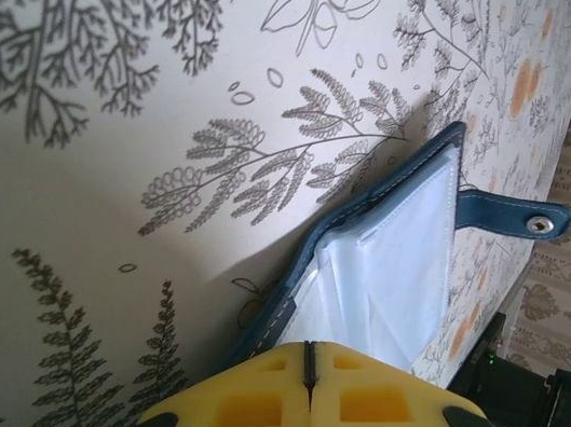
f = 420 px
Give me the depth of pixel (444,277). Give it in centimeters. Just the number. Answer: 18.1
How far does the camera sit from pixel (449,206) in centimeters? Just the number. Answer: 15.8
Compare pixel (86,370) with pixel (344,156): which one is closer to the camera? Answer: pixel (86,370)
